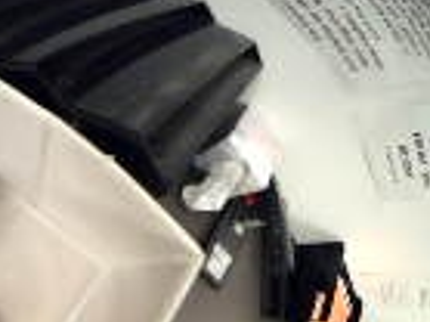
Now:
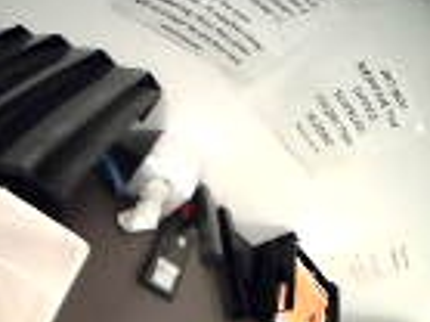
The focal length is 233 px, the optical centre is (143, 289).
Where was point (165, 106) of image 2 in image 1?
[260, 82]
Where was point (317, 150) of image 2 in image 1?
[395, 180]
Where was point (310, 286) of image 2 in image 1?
[342, 298]
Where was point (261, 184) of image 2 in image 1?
[330, 189]
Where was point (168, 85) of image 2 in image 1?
[268, 60]
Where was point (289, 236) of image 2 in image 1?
[336, 245]
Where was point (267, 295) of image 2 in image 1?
[304, 301]
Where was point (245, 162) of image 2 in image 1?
[322, 164]
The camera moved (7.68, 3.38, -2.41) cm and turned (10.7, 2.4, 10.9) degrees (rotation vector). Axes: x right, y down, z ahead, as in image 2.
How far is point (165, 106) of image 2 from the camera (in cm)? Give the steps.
Same point in image 1: (260, 82)
Lens distortion: too large to triangulate
Depth: about 39.9 cm
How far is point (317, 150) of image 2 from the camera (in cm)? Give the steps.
Same point in image 1: (395, 180)
Lens distortion: too large to triangulate
Depth: about 34.9 cm
